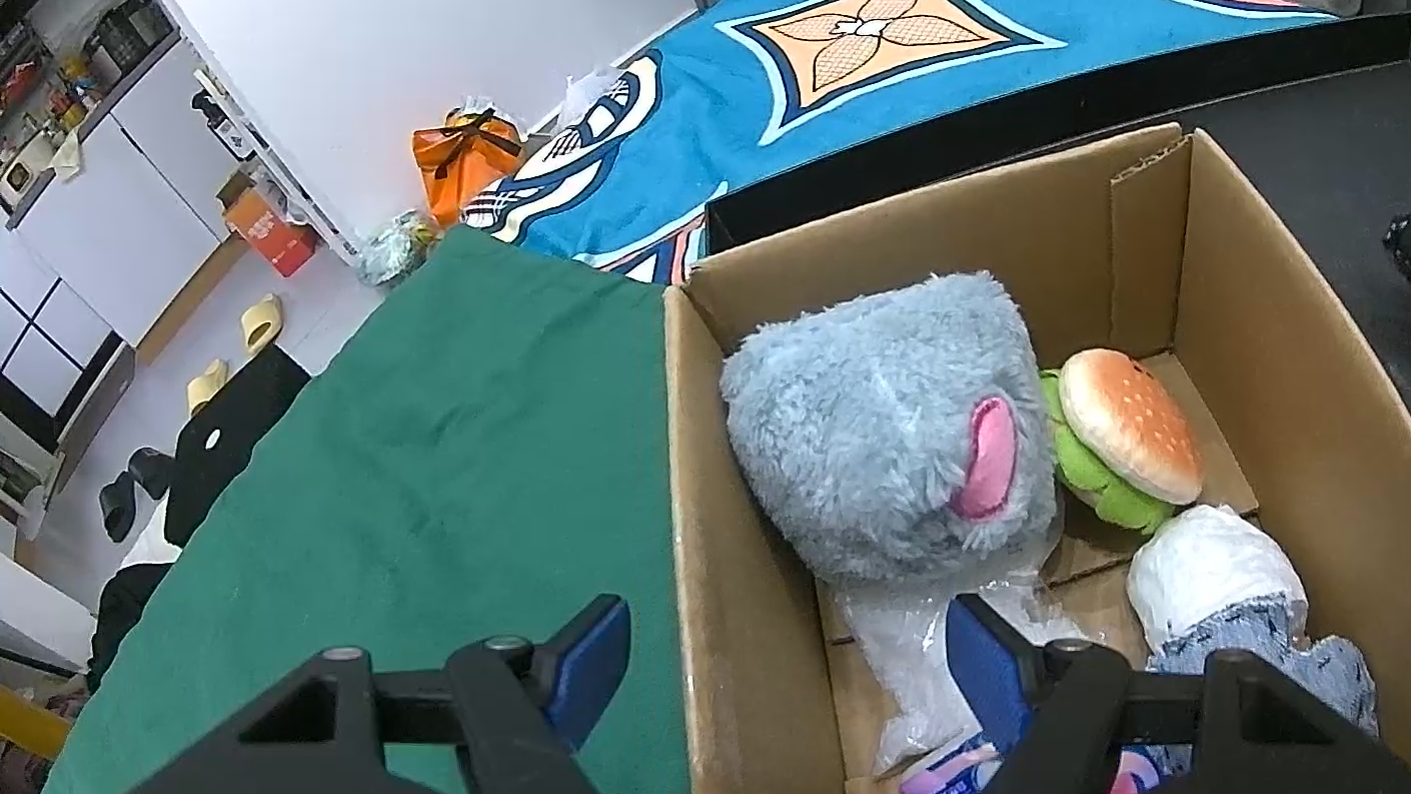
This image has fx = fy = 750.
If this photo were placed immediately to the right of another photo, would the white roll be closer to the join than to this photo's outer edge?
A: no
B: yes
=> A: no
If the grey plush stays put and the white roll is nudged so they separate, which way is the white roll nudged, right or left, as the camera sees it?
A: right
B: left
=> A: right
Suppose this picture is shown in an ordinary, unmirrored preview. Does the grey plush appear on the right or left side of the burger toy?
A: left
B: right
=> A: left
